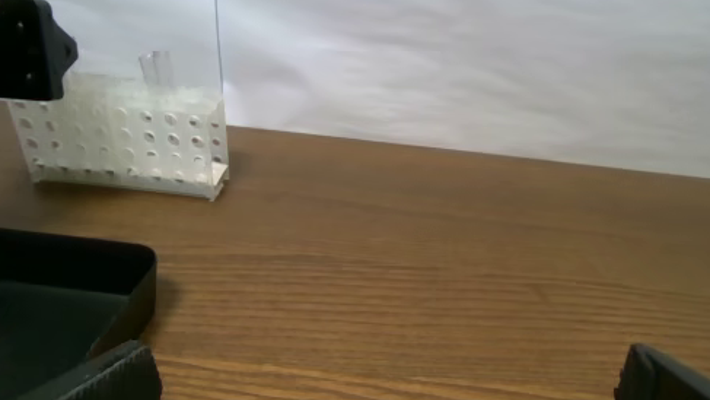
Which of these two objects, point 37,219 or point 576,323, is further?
point 37,219

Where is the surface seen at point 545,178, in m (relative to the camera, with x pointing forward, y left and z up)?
(0.584, -0.239, 0.026)

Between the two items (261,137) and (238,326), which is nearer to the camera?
(238,326)

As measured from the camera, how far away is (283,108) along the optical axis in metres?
0.630

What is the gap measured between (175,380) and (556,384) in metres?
0.245

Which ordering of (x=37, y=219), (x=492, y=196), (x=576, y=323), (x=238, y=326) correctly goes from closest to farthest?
(x=238, y=326), (x=576, y=323), (x=37, y=219), (x=492, y=196)

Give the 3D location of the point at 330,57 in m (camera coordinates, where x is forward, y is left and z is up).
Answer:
(0.593, 0.029, 0.172)

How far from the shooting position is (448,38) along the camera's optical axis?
570mm

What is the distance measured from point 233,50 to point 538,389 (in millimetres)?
501

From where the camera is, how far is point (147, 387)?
97mm

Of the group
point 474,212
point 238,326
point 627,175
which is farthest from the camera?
point 627,175

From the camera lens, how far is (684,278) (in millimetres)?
423

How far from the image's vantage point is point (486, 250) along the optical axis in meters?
0.440

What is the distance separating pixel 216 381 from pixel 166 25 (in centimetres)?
45.4

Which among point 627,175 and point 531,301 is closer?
point 531,301

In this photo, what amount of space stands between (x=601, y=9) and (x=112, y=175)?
554 mm

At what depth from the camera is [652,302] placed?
1.273 ft

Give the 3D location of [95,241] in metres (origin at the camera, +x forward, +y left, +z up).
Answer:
(0.336, 0.177, -0.029)

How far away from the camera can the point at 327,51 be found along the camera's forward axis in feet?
1.932

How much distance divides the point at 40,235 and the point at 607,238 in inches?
19.40

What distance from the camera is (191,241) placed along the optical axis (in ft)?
1.377

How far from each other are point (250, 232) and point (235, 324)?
117 mm

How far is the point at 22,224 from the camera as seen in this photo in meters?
0.423
